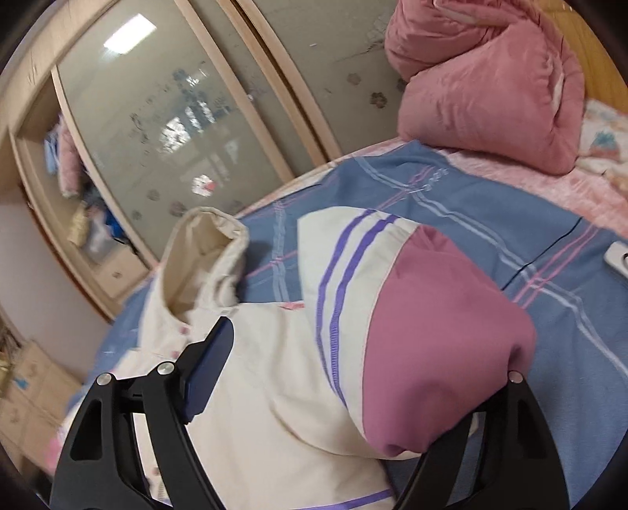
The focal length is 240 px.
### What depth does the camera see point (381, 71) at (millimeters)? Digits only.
806

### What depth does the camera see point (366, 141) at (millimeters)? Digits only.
963

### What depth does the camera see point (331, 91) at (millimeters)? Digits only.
838

